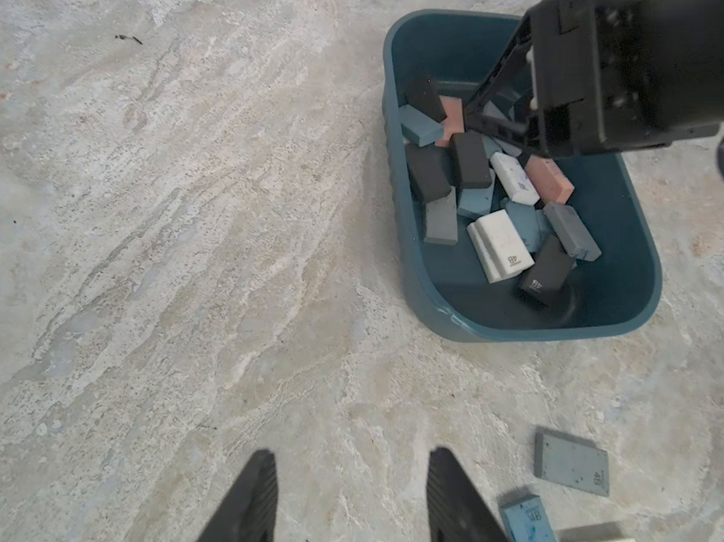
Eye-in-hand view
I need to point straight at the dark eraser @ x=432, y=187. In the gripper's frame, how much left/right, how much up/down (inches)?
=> 2.3 to the right; 1.2 down
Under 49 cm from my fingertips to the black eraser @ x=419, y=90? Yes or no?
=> Yes.
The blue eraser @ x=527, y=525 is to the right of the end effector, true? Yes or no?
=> Yes.
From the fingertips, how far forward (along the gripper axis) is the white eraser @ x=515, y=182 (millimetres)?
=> 241
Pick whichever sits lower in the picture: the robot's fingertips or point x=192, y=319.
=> The robot's fingertips.
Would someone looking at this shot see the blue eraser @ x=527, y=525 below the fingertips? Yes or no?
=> Yes.
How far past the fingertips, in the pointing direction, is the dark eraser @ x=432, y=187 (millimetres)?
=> 231
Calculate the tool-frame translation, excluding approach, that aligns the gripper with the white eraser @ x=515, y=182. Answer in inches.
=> 4.9 to the right; 1.2 down
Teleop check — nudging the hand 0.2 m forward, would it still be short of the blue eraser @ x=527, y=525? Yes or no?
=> No.
